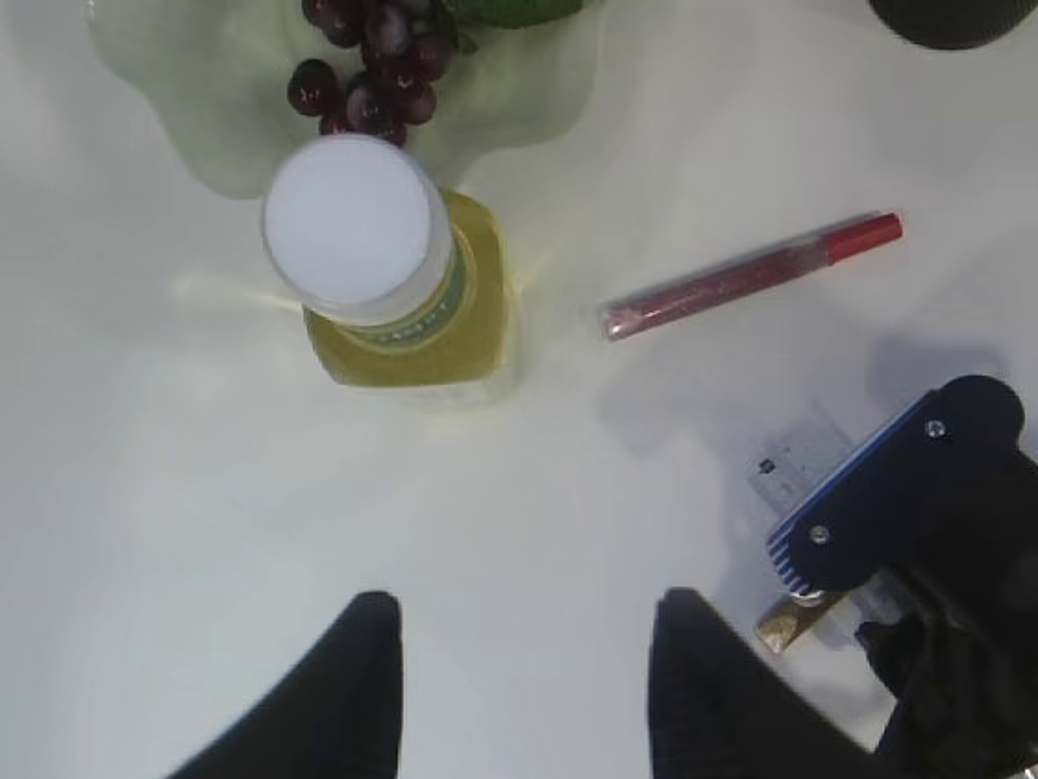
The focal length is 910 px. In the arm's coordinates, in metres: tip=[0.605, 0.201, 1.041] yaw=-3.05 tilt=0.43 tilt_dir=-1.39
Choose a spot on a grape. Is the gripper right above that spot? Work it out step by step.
Grape: at (370, 65)
Spot straight below the gripper: (540, 526)
Error right in the picture ≈ -0.072 m
Error up in the picture ≈ 0.190 m
Picture right, in the arm's axes = (cos(yaw), sin(yaw)) = (cos(-3.05), sin(-3.05)) = (-0.996, -0.091)
Picture up, in the arm's axes = (-sin(yaw), cos(yaw)) = (0.091, -0.996)
Move = error right * picture right + error up * picture up = -0.072 * (-0.996, -0.091) + 0.190 * (0.091, -0.996) = (0.089, -0.183) m
New position = tip + move = (0.605, 0.201) + (0.089, -0.183) = (0.694, 0.018) m
Distance to move = sqrt(0.089^2 + (-0.183)^2) = 0.203 m
Lined up (within 0.02 m)? 0.203 >= 0.02, so no
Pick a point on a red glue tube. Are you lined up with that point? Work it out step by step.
Red glue tube: at (750, 274)
Spot straight below the gripper: (540, 526)
Error right in the picture ≈ 0.088 m
Error up in the picture ≈ 0.108 m
Picture right, in the arm's axes = (cos(yaw), sin(yaw)) = (cos(-3.05), sin(-3.05)) = (-0.996, -0.091)
Picture up, in the arm's axes = (-sin(yaw), cos(yaw)) = (0.091, -0.996)
Move = error right * picture right + error up * picture up = 0.088 * (-0.996, -0.091) + 0.108 * (0.091, -0.996) = (-0.078, -0.116) m
New position = tip + move = (0.605, 0.201) + (-0.078, -0.116) = (0.527, 0.085) m
Distance to move = sqrt((-0.078)^2 + (-0.116)^2) = 0.140 m
Lined up (within 0.02 m)? 0.140 >= 0.02, so no
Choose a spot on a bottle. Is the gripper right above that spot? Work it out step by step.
Bottle: at (380, 259)
Spot straight below the gripper: (540, 526)
Error right in the picture ≈ -0.034 m
Error up in the picture ≈ 0.069 m
Picture right, in the arm's axes = (cos(yaw), sin(yaw)) = (cos(-3.05), sin(-3.05)) = (-0.996, -0.091)
Picture up, in the arm's axes = (-sin(yaw), cos(yaw)) = (0.091, -0.996)
Move = error right * picture right + error up * picture up = -0.034 * (-0.996, -0.091) + 0.069 * (0.091, -0.996) = (0.040, -0.066) m
New position = tip + move = (0.605, 0.201) + (0.040, -0.066) = (0.645, 0.135) m
Distance to move = sqrt(0.040^2 + (-0.066)^2) = 0.077 m
Lined up (within 0.02 m)? 0.077 >= 0.02, so no
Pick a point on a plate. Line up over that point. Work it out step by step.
Plate: at (158, 93)
Spot straight below the gripper: (540, 526)
Error right in the picture ≈ -0.150 m
Error up in the picture ≈ 0.169 m
Picture right, in the arm's axes = (cos(yaw), sin(yaw)) = (cos(-3.05), sin(-3.05)) = (-0.996, -0.091)
Picture up, in the arm's axes = (-sin(yaw), cos(yaw)) = (0.091, -0.996)
Move = error right * picture right + error up * picture up = -0.150 * (-0.996, -0.091) + 0.169 * (0.091, -0.996) = (0.165, -0.155) m
New position = tip + move = (0.605, 0.201) + (0.165, -0.155) = (0.770, 0.046) m
Distance to move = sqrt(0.165^2 + (-0.155)^2) = 0.226 m
Already lined up (within 0.02 m)? 0.226 >= 0.02, so no
